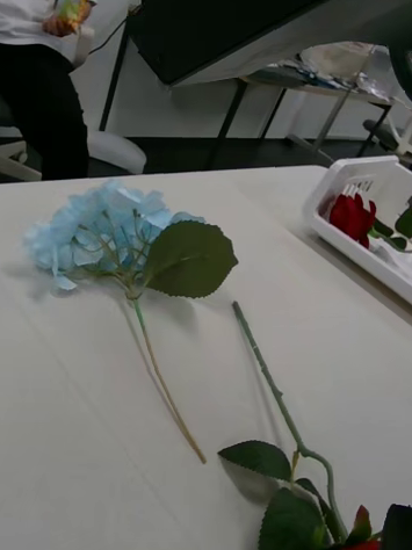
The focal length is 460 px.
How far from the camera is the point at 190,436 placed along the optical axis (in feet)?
1.158

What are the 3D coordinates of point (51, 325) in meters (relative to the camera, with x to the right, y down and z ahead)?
(-0.135, 0.044, 0.389)

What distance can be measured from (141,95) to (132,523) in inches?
100.14

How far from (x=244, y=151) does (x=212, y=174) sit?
2.671 meters

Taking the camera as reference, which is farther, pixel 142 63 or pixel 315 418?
pixel 142 63

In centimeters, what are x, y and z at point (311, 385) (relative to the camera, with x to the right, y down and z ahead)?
(10.6, 11.2, 46.0)

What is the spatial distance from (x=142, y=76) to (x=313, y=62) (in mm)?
991

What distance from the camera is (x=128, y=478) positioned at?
0.306 metres

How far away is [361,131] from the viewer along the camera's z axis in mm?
4449

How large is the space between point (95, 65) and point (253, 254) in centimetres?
197.0

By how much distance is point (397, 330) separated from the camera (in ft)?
2.020

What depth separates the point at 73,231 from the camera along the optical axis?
427mm

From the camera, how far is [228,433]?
37.1 cm

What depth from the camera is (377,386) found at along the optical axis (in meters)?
0.501

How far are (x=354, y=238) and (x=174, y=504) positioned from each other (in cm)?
52.3

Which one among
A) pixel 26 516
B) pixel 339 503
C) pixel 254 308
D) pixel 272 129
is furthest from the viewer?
pixel 272 129

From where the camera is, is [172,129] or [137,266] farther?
[172,129]

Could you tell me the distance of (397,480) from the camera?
402 mm

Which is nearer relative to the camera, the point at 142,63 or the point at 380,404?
the point at 380,404

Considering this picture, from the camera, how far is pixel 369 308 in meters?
0.636

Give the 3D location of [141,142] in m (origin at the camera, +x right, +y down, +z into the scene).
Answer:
(-0.393, -0.798, 2.751)

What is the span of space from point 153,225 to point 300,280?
0.257 meters

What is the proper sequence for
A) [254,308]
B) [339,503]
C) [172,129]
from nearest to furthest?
[339,503]
[254,308]
[172,129]
